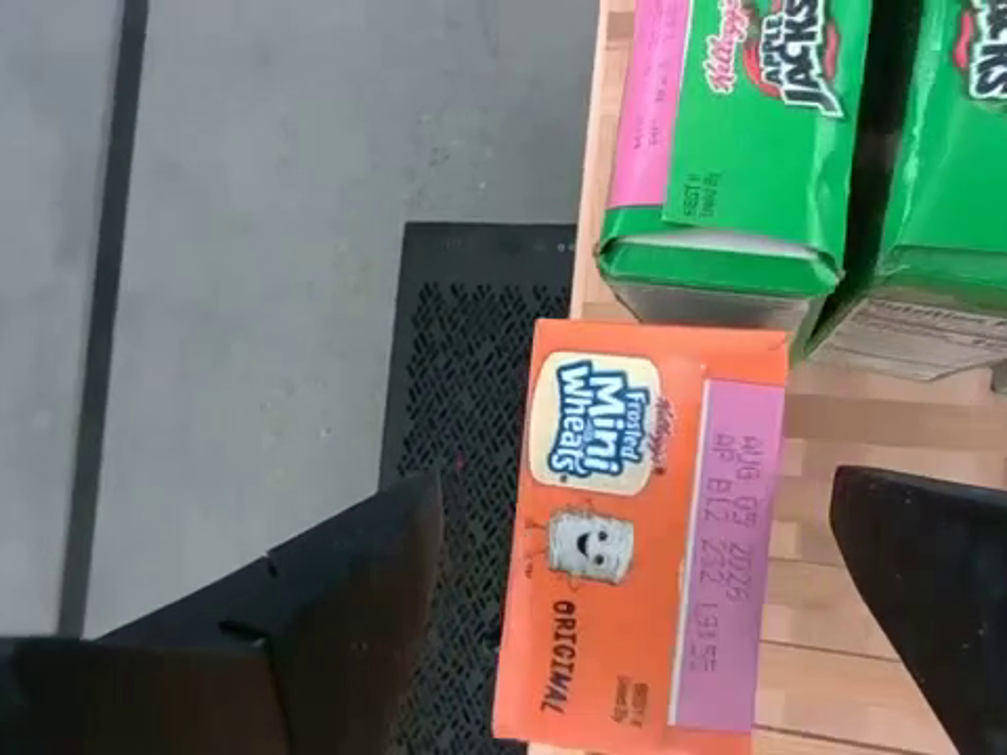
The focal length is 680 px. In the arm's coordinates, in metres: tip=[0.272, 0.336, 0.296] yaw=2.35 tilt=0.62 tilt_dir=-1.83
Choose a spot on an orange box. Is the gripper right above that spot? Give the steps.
Orange box: at (643, 556)
Going straight down, the gripper lands at: (635, 502)
Offset right in the image ~ 0.000 m
Offset up in the image ~ -0.008 m
Image right, in the arm's axes = (cos(yaw), sin(yaw)) = (cos(2.35), sin(2.35)) = (-0.703, 0.711)
Image up, in the arm's axes = (-sin(yaw), cos(yaw)) = (-0.711, -0.703)
Move = offset right * image right + offset up * image up = 0.000 * (-0.703, 0.711) + (-0.008) * (-0.711, -0.703) = (0.006, 0.006) m
Goal = tip + move = (0.272, 0.336) + (0.006, 0.006) = (0.278, 0.342) m
Length of the move = sqrt(0.006**2 + 0.006**2) = 0.008 m
Lined up (within 0.02 m)? 0.008 < 0.02, so yes
